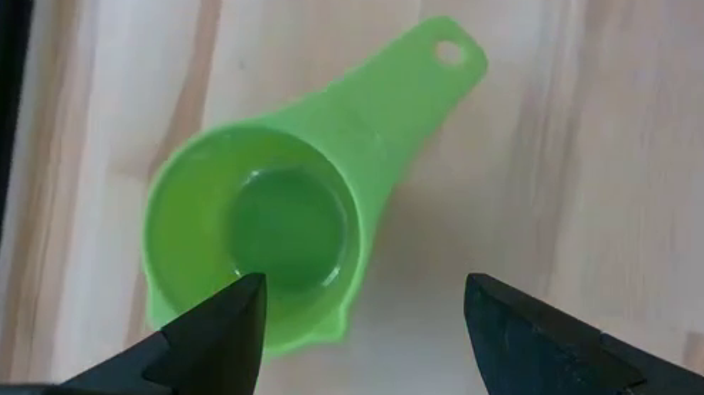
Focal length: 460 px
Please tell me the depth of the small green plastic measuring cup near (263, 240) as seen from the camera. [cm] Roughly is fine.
20
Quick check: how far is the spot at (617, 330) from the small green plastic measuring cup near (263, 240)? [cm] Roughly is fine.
15
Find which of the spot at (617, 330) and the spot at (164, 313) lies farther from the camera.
spot at (617, 330)
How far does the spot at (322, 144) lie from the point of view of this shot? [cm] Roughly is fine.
15
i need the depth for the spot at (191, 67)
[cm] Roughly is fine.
21
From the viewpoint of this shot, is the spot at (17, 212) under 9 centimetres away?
no
